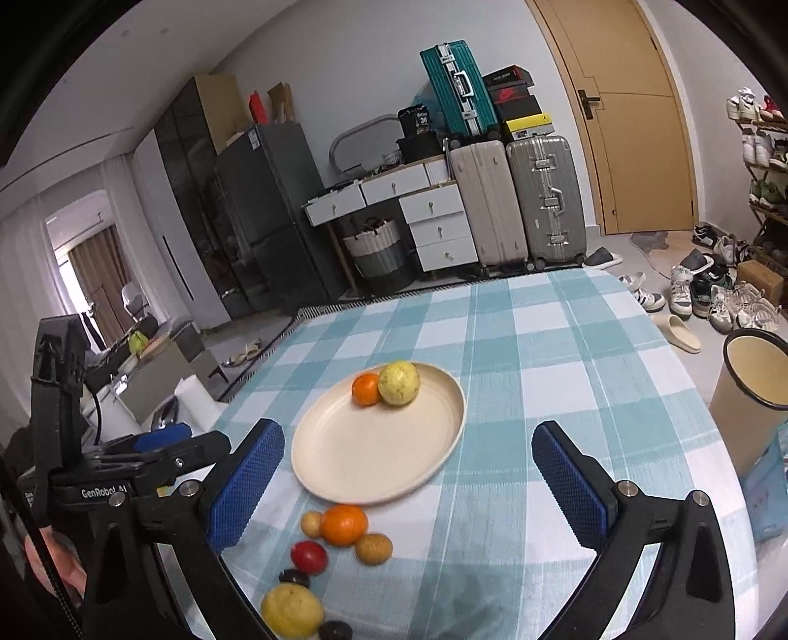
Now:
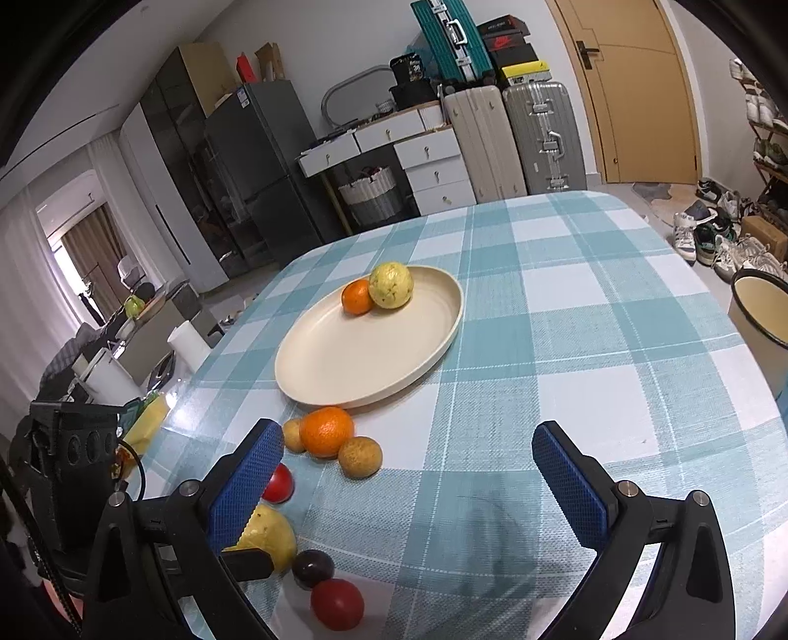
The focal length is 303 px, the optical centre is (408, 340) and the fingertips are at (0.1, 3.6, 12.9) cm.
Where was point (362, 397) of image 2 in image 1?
[374, 495]
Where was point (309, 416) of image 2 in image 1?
[327, 512]
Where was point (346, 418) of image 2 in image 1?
[363, 517]
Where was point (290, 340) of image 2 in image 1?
[304, 427]
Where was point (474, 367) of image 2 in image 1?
[472, 471]
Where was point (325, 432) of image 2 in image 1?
[343, 528]
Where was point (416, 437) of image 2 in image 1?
[421, 533]
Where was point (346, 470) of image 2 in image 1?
[362, 558]
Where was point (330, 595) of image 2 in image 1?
out of view
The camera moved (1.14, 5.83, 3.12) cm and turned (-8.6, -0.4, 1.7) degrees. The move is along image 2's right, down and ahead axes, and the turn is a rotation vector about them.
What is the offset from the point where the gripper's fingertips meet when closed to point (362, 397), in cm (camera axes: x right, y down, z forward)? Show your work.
Same point in image 1: (374, 495)
Lens distortion: too large to triangulate
Estimated depth: about 22.7 cm
Right of the camera = (x - centre x) * depth / focal length = (362 - 408) * 22.7 / 303 = -3.4 cm
Down from the camera = (y - centre y) * depth / focal length = (397 - 340) * 22.7 / 303 = 4.3 cm
Offset = (right, down, depth) - fingertips = (-3.4, 4.3, 22.7) - (0.1, 3.6, 12.9) = (-3.5, 0.7, 9.8) cm
Would the fingertips close on that exact spot? no
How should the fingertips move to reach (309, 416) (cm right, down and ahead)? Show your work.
Same point in image 1: (327, 512)
Lens distortion: too large to triangulate
Estimated depth: about 21.7 cm
Right of the camera: about -7.6 cm
Down from the camera: about 5.8 cm
Offset = (right, down, depth) - fingertips = (-7.6, 5.8, 21.7) - (0.1, 3.6, 12.9) = (-7.7, 2.2, 8.8) cm
Would the fingertips close on that exact spot? no
